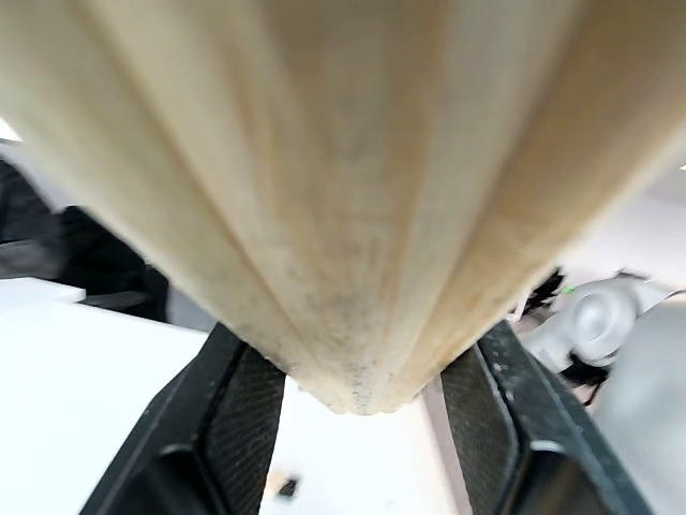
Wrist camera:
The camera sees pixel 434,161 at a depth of 1.4 inches.
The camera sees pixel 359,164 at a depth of 1.4 inches.
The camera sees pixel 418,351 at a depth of 2.5 inches.
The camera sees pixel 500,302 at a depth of 2.2 inches.
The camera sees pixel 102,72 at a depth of 1.2 inches.
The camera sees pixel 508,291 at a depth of 2.1 inches.
